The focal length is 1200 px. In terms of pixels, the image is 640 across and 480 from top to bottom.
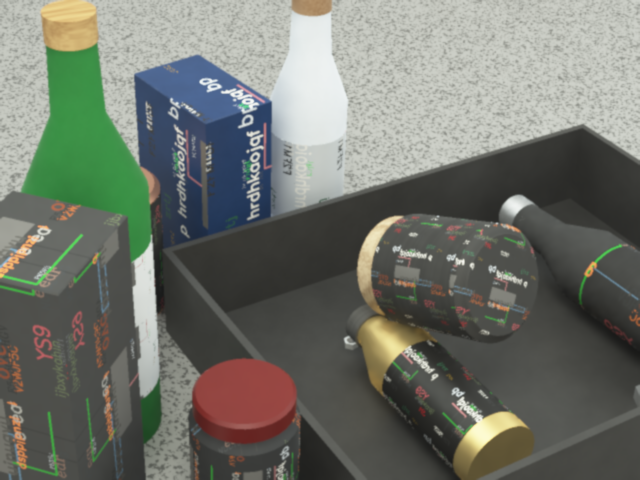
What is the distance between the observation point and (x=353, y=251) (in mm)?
964

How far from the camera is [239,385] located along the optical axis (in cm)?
69.1

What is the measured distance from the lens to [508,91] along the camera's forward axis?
1.253 metres

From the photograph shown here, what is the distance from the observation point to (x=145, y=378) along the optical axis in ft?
2.561

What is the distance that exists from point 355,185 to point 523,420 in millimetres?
328

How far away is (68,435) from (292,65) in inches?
14.50

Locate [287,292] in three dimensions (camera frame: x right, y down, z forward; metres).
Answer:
(-0.026, 0.041, 0.948)

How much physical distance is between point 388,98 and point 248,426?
62.8 centimetres

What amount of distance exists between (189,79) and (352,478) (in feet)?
1.144

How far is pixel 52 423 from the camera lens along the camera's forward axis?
638 millimetres

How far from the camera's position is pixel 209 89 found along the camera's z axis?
2.895ft

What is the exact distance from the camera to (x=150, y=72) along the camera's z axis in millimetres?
902

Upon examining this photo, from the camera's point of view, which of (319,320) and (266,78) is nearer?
(319,320)

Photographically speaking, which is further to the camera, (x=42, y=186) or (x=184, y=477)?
(x=184, y=477)

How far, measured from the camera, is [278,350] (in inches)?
35.00

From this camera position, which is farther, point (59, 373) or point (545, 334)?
point (545, 334)

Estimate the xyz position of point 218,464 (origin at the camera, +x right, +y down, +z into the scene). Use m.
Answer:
(-0.057, 0.127, 0.680)
